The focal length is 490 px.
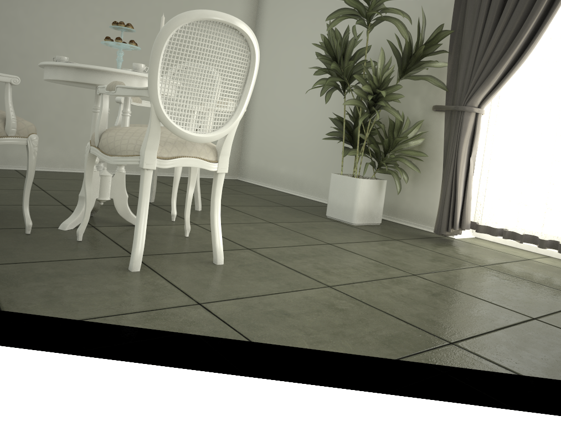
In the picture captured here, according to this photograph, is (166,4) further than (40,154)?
Yes

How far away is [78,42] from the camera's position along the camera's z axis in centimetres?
458

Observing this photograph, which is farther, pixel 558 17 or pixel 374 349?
pixel 558 17

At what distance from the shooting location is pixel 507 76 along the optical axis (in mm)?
3079

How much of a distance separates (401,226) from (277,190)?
1724 millimetres

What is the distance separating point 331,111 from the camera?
4.70m

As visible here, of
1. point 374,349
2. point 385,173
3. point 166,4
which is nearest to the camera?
point 374,349

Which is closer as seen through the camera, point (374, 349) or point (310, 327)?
point (374, 349)

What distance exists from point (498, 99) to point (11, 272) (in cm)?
338

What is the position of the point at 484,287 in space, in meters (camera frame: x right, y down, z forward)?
(0.98, 0.37, 2.39)

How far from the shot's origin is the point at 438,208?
11.7ft

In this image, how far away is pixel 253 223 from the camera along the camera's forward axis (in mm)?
3289

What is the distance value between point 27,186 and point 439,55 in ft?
9.98

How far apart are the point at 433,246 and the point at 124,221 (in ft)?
6.43

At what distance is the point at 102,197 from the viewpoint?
8.74 ft

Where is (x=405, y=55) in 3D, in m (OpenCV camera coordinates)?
(0.90, -1.11, 3.44)

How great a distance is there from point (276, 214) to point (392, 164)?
97 cm

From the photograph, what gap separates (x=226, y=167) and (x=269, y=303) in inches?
26.5

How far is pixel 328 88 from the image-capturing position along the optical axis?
412cm

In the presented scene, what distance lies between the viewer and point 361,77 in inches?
135

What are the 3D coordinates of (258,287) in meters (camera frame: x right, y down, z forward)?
(-0.09, 0.30, 1.98)

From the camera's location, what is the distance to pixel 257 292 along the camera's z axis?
1.92 metres

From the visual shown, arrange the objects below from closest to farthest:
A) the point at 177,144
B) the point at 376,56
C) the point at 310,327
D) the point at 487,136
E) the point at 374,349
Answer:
the point at 374,349 < the point at 310,327 < the point at 177,144 < the point at 487,136 < the point at 376,56
